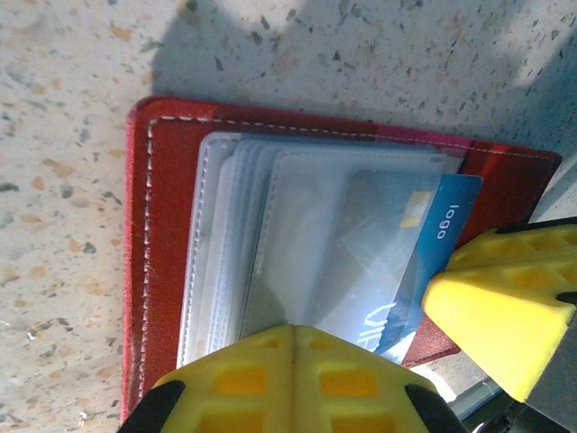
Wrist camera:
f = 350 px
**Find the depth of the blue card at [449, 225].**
0.112 m

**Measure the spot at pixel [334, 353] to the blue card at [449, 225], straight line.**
0.062 m

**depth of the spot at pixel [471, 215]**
0.126 m

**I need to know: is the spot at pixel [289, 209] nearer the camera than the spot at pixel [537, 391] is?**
yep

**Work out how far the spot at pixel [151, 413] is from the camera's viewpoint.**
0.054 m

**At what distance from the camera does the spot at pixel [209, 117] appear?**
0.064 m

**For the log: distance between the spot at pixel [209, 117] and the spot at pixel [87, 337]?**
0.054 m

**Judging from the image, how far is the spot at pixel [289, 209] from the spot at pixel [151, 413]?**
0.043 m

